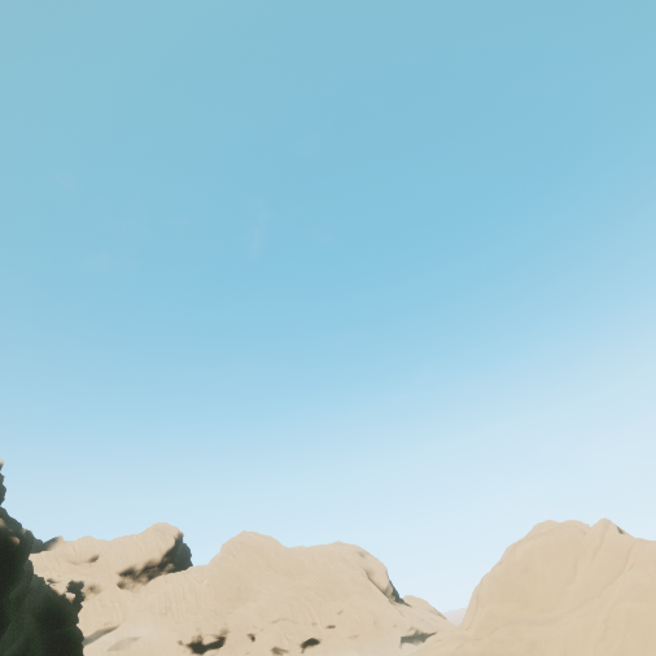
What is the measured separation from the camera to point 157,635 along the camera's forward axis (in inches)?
2774

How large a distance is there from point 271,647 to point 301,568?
14.2 metres

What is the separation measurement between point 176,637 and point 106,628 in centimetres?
1323

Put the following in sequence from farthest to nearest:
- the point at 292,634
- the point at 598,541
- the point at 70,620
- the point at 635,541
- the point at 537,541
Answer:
the point at 292,634, the point at 70,620, the point at 537,541, the point at 598,541, the point at 635,541

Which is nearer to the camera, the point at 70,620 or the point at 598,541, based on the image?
the point at 598,541

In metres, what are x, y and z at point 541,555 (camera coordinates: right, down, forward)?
(10.86, 11.44, 20.42)

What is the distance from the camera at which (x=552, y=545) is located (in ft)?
66.3

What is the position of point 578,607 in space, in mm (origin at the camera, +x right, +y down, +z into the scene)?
(10690, 11779, 17055)

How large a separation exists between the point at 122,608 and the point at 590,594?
83.5 metres

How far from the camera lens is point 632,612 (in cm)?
1307

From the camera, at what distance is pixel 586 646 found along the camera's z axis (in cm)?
1431

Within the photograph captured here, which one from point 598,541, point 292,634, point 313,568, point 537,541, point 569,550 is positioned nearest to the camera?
point 598,541

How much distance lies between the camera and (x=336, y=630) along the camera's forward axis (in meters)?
64.8

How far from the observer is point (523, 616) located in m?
18.6

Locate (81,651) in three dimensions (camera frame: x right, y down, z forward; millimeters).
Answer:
(-26391, 35080, 48357)

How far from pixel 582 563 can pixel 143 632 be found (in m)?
76.7

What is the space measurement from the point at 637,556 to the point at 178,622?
78.8m

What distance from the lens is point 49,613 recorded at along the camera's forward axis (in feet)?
152

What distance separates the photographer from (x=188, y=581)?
82.6 metres

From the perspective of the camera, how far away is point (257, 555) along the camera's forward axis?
82.4m

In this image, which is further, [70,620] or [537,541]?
[70,620]

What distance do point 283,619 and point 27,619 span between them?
126 feet

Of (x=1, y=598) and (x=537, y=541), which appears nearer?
(x=537, y=541)
